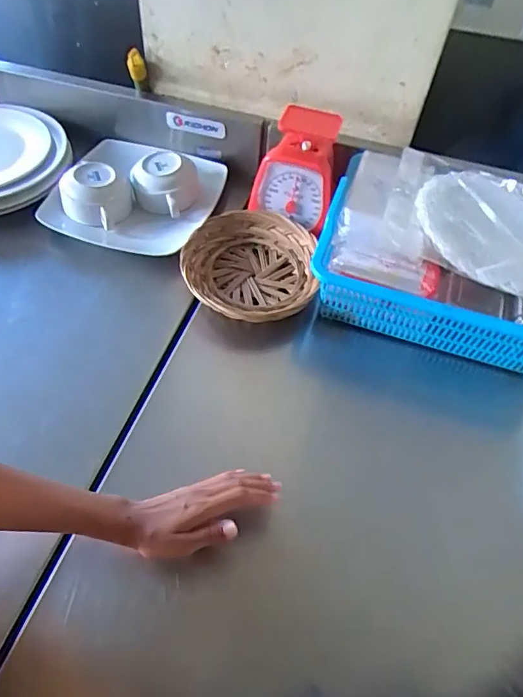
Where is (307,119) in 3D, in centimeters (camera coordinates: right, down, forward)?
(6.0, -30.9, 70.4)

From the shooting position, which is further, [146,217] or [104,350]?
[146,217]

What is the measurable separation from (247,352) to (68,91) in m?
0.597

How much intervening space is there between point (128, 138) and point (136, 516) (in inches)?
27.87

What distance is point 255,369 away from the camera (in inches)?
27.43

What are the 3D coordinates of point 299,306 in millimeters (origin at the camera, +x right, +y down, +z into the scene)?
(47, -52, 648)

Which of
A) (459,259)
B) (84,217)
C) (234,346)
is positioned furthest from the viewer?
(84,217)

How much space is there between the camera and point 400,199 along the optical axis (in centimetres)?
65.5

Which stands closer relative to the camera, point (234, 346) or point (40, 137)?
point (234, 346)

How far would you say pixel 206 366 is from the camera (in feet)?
2.242

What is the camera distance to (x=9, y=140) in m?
0.874

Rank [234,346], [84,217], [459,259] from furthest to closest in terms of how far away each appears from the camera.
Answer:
[84,217], [234,346], [459,259]

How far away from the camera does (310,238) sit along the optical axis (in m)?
0.724

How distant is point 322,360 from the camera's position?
27.54 inches

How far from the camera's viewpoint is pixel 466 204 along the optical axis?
651mm

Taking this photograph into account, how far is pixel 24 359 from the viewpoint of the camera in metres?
0.611

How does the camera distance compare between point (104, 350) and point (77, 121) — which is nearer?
point (104, 350)

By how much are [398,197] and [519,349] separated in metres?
0.241

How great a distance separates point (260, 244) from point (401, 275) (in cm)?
22.9

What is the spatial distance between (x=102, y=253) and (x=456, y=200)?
0.486 metres

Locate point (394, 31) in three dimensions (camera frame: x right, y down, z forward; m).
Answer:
(0.161, -0.386, 0.646)

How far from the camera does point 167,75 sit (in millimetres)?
840

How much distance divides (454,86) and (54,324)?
872 mm
